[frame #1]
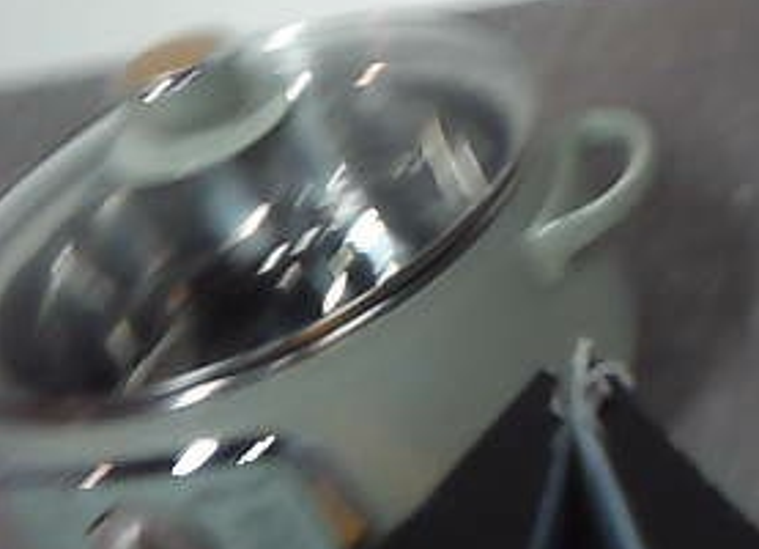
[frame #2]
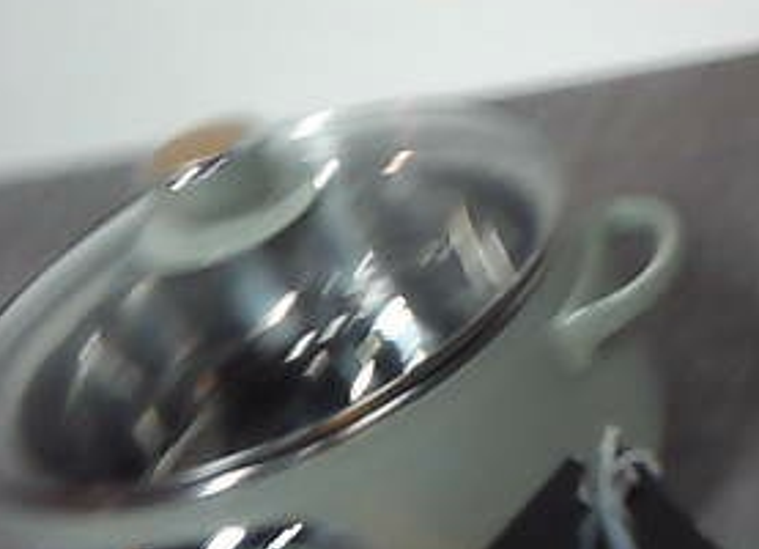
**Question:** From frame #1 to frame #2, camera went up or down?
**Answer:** up

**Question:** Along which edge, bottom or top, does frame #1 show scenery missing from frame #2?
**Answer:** bottom

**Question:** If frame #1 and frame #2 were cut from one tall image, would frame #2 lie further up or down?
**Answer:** up

